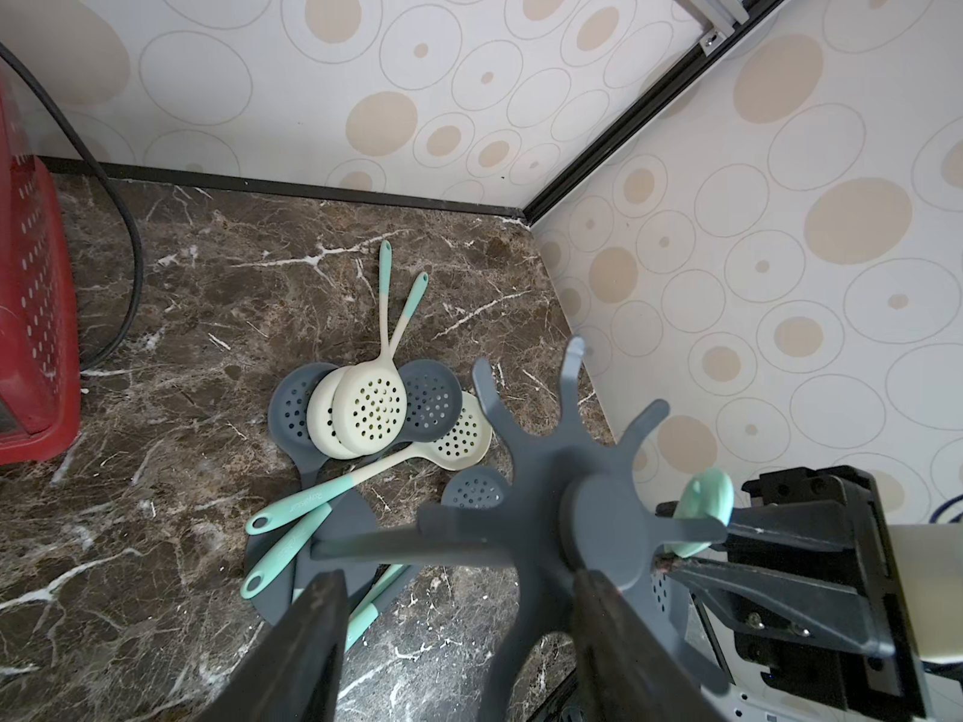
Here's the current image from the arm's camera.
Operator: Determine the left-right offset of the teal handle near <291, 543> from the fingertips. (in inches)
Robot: 6.4 inches to the left
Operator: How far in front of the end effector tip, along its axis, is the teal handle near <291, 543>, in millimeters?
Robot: 214 millimeters
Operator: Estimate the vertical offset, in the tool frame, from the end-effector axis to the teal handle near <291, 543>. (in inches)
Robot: 9.4 inches down
